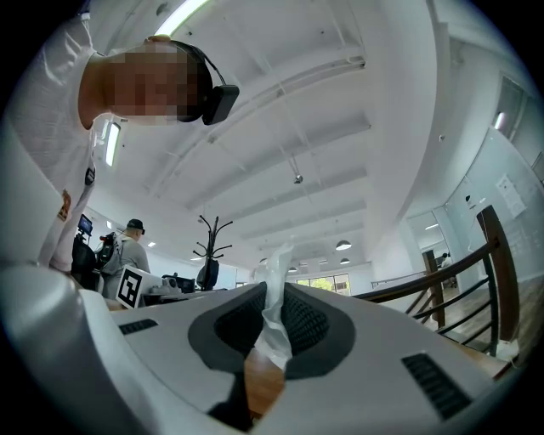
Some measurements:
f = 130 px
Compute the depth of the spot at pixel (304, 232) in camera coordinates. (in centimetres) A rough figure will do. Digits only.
625
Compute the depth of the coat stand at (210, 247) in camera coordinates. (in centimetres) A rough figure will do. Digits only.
117
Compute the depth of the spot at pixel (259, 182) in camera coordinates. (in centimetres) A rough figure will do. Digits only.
387
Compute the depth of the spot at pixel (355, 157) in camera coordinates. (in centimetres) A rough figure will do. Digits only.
302
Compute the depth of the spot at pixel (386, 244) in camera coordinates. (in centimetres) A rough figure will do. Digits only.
368
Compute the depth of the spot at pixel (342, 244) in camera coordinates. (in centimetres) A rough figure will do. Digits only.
429
